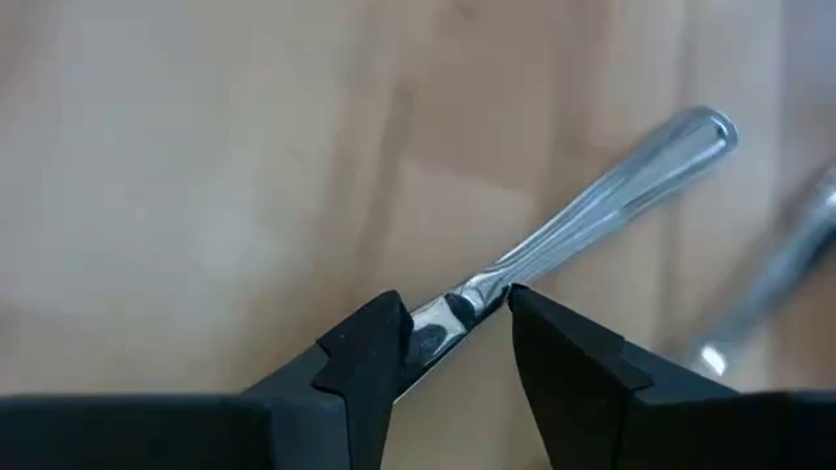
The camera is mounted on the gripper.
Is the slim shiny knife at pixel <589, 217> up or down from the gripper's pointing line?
Up.
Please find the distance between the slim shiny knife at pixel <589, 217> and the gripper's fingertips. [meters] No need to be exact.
0.04 meters.
